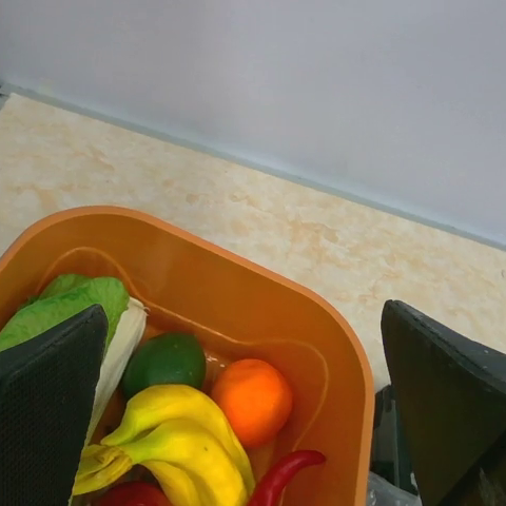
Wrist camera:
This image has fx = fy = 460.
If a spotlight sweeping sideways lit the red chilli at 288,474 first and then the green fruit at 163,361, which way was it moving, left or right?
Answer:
left
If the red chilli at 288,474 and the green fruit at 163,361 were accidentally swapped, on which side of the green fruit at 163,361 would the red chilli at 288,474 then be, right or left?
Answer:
left
